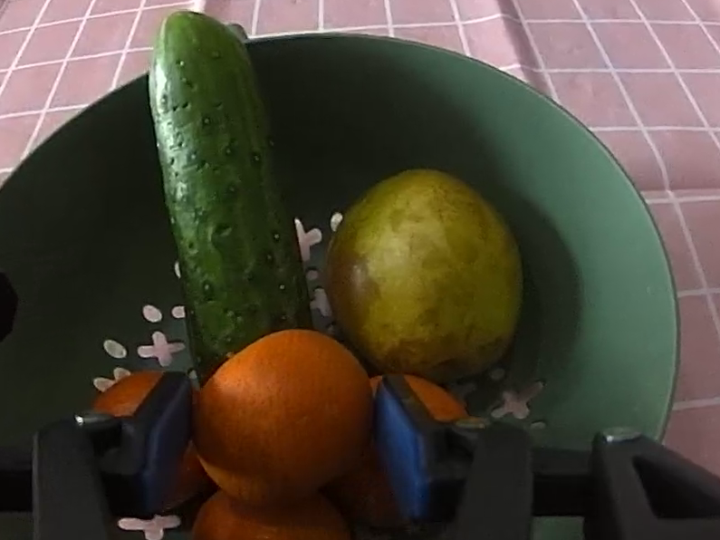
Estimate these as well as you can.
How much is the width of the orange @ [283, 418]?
Approximately 0.038 m.
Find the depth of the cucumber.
0.193 m from the camera.
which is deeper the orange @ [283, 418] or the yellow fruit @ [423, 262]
The yellow fruit, I'd say.
